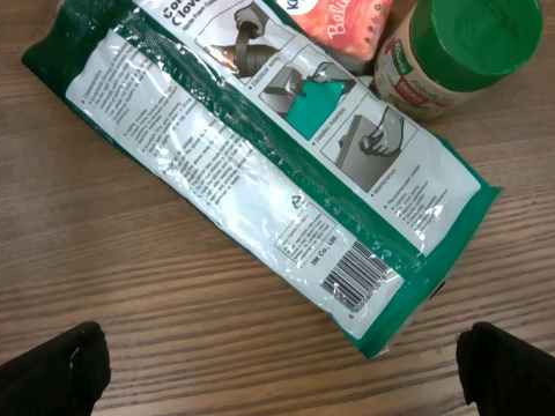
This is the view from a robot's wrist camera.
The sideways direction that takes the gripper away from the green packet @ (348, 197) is left.
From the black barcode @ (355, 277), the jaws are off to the left as seen in the photo.
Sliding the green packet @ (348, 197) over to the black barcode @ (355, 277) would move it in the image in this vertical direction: down.
